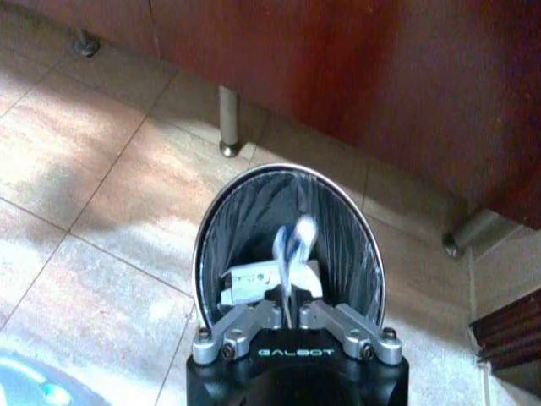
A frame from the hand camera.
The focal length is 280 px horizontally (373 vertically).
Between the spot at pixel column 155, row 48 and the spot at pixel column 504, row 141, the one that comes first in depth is the spot at pixel column 504, row 141.
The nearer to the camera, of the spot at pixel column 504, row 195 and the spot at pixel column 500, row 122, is the spot at pixel column 500, row 122.
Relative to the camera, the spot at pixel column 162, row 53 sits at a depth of 586 mm.
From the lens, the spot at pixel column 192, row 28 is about 529 mm away.
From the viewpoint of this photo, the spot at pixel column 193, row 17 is 514 mm away.
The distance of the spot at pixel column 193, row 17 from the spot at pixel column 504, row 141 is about 567 mm.
